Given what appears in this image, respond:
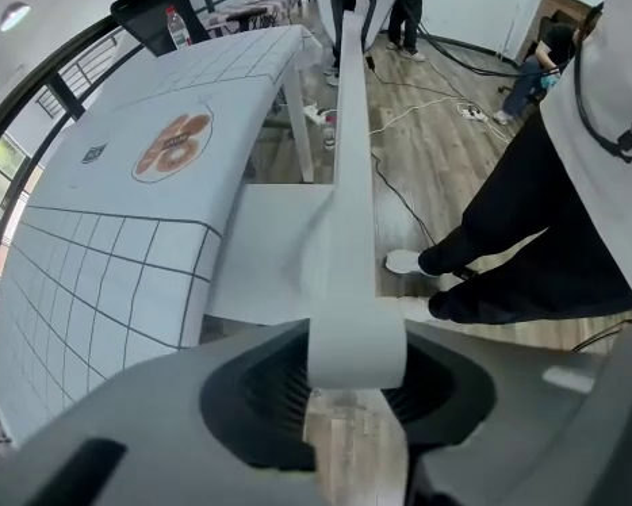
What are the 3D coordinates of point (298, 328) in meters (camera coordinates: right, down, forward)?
(-0.010, 0.040, 0.108)

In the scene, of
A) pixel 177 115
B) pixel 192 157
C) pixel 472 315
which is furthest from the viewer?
pixel 472 315

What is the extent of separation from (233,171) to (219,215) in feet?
0.205

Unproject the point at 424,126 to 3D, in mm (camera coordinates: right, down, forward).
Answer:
(779, -905, 1178)

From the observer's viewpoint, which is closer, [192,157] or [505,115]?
[192,157]

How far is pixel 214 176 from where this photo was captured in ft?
0.712

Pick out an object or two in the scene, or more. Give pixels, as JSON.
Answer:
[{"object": "rail", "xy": [352, 218]}]

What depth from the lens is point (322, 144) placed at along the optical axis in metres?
1.195

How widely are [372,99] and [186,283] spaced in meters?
1.781

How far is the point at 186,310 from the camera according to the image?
17.3 cm

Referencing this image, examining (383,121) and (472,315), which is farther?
(383,121)

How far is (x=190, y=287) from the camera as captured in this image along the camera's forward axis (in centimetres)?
17.9

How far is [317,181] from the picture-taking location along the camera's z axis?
1.109 m

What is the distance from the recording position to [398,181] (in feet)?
3.468

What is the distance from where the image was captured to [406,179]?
1058 millimetres

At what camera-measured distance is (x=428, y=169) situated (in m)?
1.063

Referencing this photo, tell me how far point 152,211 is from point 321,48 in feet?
2.365

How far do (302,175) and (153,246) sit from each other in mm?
954
